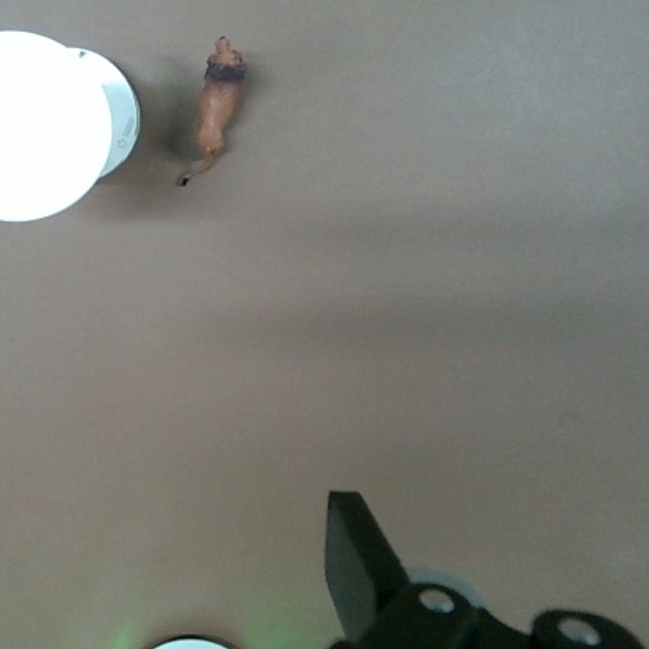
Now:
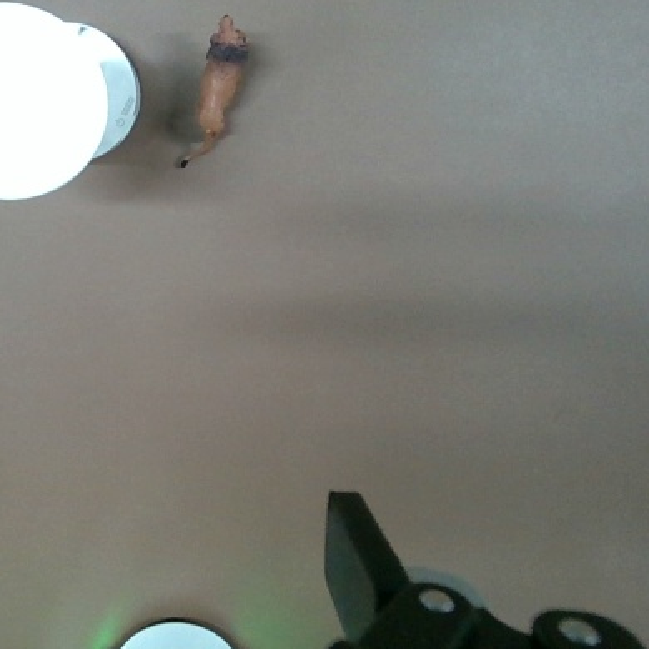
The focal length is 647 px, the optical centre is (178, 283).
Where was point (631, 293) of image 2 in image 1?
[629, 297]
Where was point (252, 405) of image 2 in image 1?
[258, 418]
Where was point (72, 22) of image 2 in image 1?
[72, 47]
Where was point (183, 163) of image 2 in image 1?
[184, 181]
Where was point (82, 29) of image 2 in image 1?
[82, 53]
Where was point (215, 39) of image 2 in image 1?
[212, 59]
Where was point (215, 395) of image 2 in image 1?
[221, 409]
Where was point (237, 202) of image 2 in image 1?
[237, 217]
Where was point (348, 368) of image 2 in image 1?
[352, 379]
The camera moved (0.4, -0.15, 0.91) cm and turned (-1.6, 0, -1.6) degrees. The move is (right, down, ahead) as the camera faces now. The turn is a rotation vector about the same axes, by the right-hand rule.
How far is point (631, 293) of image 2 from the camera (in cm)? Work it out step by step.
Match in image 1: (629, 297)
Lens distortion: small
Without the rotation = (629, 297) rotated by (1.6, 0, 1.6) degrees = (628, 292)
Disparity in x = 628 - 631 = -3 px, too small to triangulate
Depth by eye ~ 62.3 cm
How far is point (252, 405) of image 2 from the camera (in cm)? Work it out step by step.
Match in image 1: (258, 418)
Lens distortion: small
Without the rotation = (258, 418) rotated by (1.6, 0, 1.6) degrees = (254, 401)
Disparity in y = 401 - 405 = -4 px, too small to triangulate
Depth by eye ~ 65.8 cm
